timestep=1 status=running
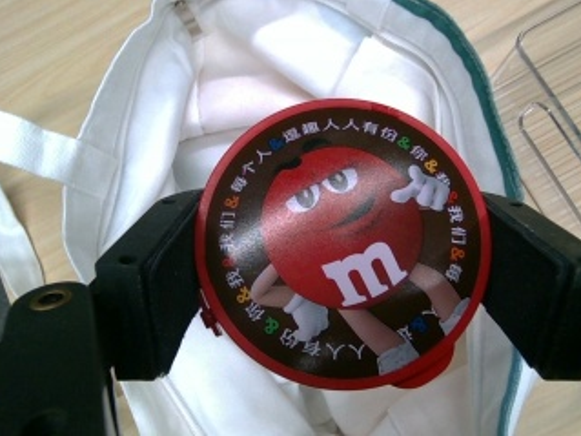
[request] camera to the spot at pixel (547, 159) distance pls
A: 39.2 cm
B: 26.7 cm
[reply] B
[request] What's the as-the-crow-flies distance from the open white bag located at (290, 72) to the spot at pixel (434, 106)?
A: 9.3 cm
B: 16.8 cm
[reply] A
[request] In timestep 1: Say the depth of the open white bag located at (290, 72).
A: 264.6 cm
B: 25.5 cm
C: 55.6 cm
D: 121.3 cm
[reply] B
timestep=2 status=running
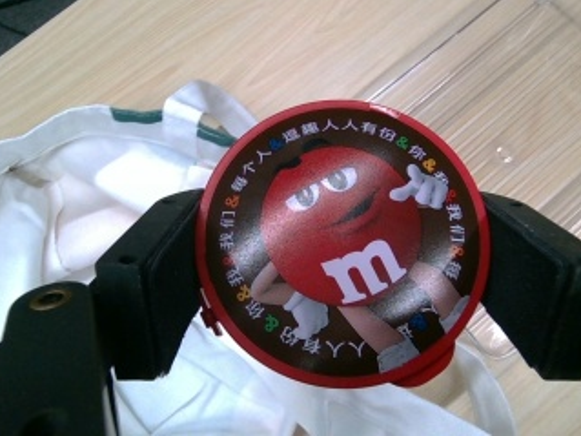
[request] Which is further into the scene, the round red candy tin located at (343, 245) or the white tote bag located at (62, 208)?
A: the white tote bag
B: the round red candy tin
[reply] A
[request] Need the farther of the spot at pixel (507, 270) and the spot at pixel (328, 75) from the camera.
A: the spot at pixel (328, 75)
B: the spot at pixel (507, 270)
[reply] A
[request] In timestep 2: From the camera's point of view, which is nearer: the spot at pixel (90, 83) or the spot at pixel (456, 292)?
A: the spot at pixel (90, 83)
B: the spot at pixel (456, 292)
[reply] B
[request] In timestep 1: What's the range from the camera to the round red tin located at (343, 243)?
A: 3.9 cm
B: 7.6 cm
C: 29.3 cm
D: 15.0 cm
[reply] B
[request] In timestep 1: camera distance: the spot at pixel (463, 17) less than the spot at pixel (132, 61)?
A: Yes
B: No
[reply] B
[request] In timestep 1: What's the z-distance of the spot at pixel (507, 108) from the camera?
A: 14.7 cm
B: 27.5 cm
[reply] B
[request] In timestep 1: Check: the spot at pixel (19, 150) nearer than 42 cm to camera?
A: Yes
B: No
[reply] A
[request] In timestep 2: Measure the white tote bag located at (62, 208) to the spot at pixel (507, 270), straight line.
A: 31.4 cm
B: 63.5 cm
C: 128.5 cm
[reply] A
